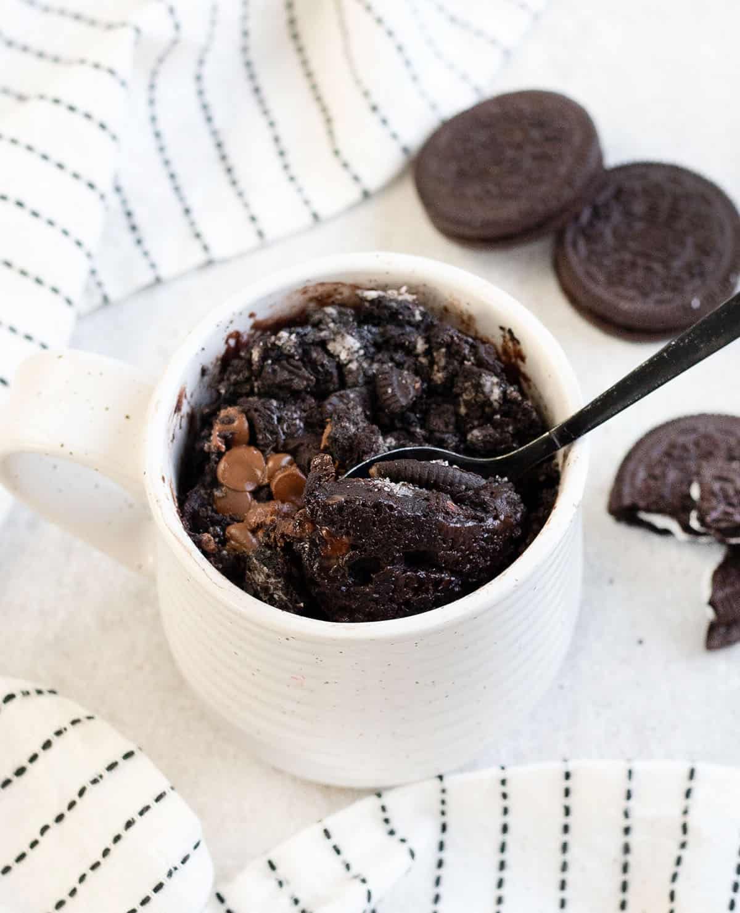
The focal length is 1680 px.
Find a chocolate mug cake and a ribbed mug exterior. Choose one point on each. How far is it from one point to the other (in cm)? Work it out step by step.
Chocolate mug cake: at (340, 426), depth ≈ 33.2 cm
Ribbed mug exterior: at (380, 662), depth ≈ 31.6 cm
Difference across the image ≈ 4.6 cm
Depth difference = 33.2 − 31.6 = 1.6 cm
Distance = √(difference across the image² + depth difference²) = √(4.6² + 1.6²) = 4.9 cm
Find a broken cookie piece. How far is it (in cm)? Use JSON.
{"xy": [402, 539], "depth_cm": 31.1}
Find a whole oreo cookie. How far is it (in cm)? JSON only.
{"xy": [510, 168], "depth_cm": 44.8}
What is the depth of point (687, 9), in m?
0.505
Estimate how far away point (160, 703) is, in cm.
39.1
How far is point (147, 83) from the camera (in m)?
0.458
